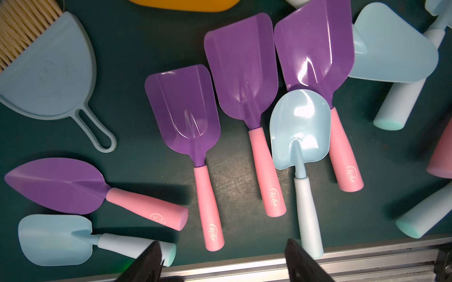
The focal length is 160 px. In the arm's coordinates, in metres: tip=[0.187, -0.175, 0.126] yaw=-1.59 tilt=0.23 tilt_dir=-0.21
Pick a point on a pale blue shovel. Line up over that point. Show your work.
Pale blue shovel: at (300, 127)
Going straight down, the gripper lands at: (219, 168)
Gap right in the picture ≈ 0.095 m
Gap up in the picture ≈ 0.052 m
Picture right, in the arm's axes = (cos(yaw), sin(yaw)) = (cos(-1.59), sin(-1.59)) = (-0.019, -1.000)
Picture up, in the arm's axes = (-sin(yaw), cos(yaw)) = (1.000, -0.019)
Move = gap right · picture right + gap up · picture up = 0.095 · (-0.019, -1.000) + 0.052 · (1.000, -0.019) = (0.050, -0.096) m
New position = tip + move = (0.187, -0.175) + (0.050, -0.096) = (0.237, -0.271) m
Length of the move = √(0.050² + (-0.096)²) = 0.108 m
Lined up before the move (within 0.02 m)? 0.108 ≥ 0.02, so no
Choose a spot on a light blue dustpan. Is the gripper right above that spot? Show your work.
Light blue dustpan: at (46, 78)
Going straight down, the gripper lands at: (219, 168)
Gap right in the picture ≈ -0.184 m
Gap up in the picture ≈ 0.101 m
Picture right, in the arm's axes = (cos(yaw), sin(yaw)) = (cos(-1.59), sin(-1.59)) = (-0.019, -1.000)
Picture up, in the arm's axes = (-sin(yaw), cos(yaw)) = (1.000, -0.019)
Move = gap right · picture right + gap up · picture up = -0.184 · (-0.019, -1.000) + 0.101 · (1.000, -0.019) = (0.104, 0.182) m
New position = tip + move = (0.187, -0.175) + (0.104, 0.182) = (0.291, 0.007) m
Length of the move = √(0.104² + 0.182²) = 0.210 m
Lined up (within 0.02 m)? 0.210 ≥ 0.02, so no
